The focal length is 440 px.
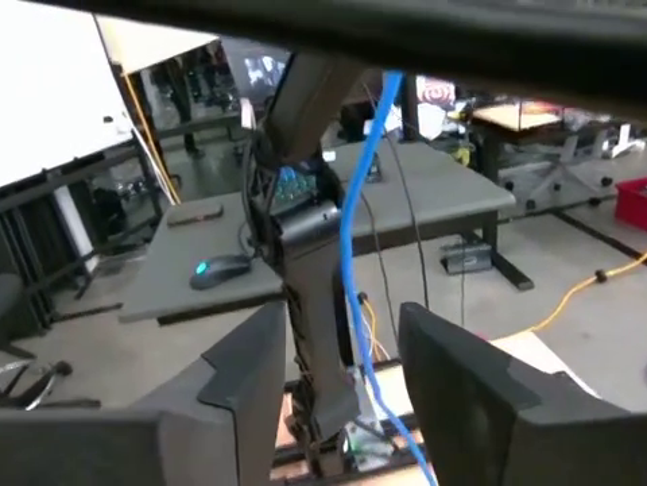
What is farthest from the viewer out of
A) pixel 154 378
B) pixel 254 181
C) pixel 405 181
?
pixel 154 378

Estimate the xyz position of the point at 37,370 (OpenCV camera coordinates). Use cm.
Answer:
(-142.8, 63.5, 208.1)

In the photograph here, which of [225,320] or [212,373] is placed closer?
[212,373]

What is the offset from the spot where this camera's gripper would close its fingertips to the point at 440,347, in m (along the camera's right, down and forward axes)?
(0.015, 0.000, -0.030)

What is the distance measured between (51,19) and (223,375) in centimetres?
312.0

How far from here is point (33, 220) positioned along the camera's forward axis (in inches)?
98.59

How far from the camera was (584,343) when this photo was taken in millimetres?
1837

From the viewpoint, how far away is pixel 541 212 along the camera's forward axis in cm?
297.7

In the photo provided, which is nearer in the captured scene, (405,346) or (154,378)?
(405,346)

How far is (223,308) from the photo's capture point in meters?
0.817

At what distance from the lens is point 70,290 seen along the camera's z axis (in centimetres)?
282.2

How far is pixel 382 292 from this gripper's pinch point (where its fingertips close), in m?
2.307

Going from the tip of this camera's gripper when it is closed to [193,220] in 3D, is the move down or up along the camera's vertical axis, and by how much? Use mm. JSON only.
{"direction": "up", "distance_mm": 79}

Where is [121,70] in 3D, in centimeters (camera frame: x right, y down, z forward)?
(-127.6, -108.6, 267.7)

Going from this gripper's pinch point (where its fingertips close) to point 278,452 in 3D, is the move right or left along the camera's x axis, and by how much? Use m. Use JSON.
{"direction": "left", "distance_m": 0.073}

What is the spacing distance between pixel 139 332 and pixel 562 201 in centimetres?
284.5

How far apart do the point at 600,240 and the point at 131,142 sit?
2997 millimetres

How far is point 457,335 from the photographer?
83 millimetres

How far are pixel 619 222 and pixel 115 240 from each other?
10.928ft

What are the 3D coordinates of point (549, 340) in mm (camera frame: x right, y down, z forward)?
(958, 417, 1882)

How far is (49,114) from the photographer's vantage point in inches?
96.35

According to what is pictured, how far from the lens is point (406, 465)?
0.598 metres

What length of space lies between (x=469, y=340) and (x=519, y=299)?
229.5 centimetres

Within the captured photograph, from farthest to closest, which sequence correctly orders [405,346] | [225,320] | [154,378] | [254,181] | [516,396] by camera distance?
[225,320] → [154,378] → [254,181] → [405,346] → [516,396]

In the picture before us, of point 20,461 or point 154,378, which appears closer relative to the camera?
point 20,461

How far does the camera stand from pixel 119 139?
282.8 centimetres

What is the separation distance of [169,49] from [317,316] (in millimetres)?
3015
